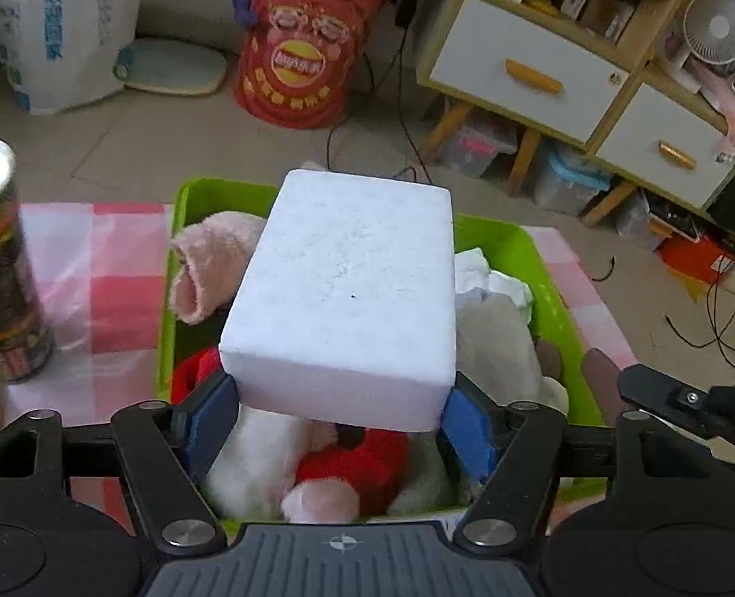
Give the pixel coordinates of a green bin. (549, 282)
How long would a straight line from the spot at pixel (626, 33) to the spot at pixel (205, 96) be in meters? 0.875 meters
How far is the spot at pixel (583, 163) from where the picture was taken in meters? 1.017 meters
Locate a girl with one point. can't see any girl
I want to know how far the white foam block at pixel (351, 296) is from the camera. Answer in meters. 0.134 meters
